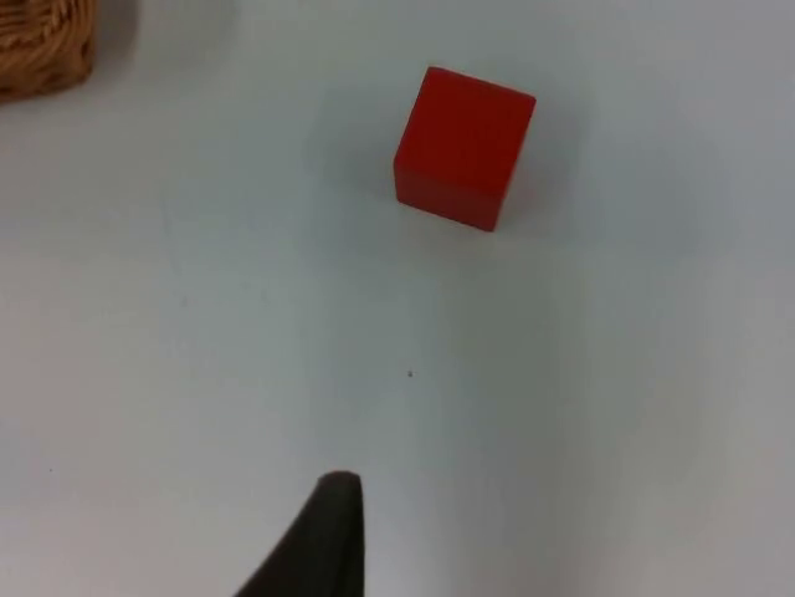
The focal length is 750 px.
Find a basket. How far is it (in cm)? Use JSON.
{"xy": [44, 51], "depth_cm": 31.9}
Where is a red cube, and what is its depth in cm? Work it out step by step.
Location: (462, 147)
Opposite edges: (437, 215), (482, 80)
Apparent size = √((482 − 437)² + (215 − 80)²) = 142 px
Actual size ≈ 6.5 cm
Depth = focal length × actual size / apparent size = 750 × 6.5 / 142 = 34.3 cm
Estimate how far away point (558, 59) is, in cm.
38.4
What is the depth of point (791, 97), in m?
0.374
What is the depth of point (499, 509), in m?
0.336
